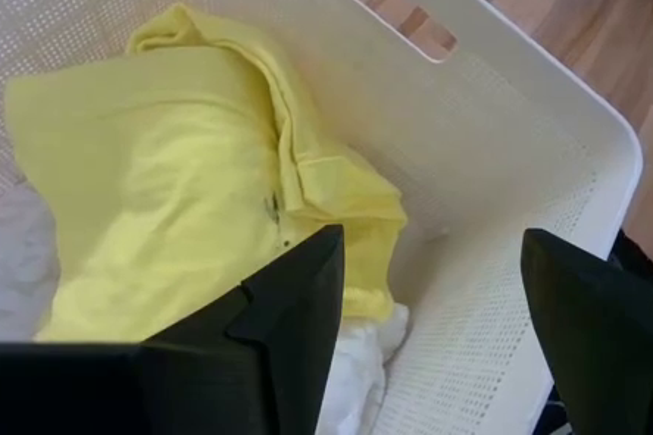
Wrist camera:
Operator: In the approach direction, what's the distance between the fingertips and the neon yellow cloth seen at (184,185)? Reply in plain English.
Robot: 11.4 cm forward.
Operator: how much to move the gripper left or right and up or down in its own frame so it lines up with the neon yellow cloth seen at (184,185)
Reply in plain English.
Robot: The gripper should go 11.0 cm left and 2.7 cm down.
